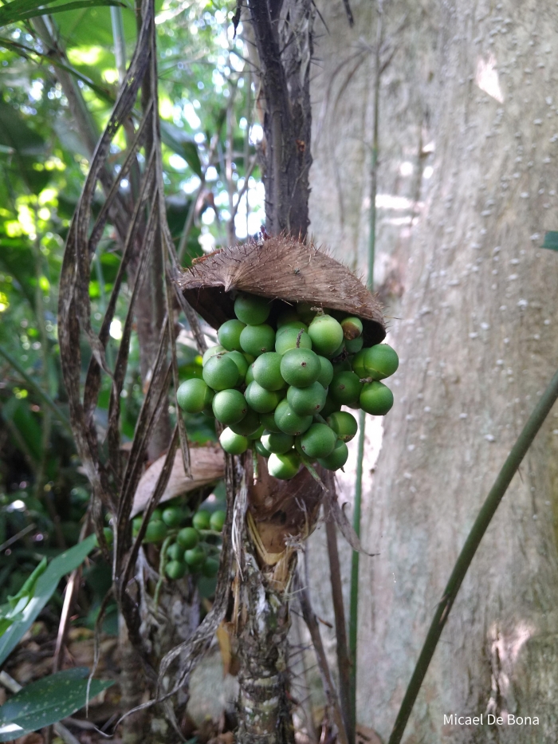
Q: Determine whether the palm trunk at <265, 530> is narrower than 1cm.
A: No
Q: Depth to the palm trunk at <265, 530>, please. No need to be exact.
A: Depth: 35cm.
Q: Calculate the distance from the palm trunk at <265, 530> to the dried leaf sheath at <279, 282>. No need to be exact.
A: Roughly 15cm in a straight line.
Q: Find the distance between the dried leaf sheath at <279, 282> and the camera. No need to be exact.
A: Roughly 29cm from the viewpoint.
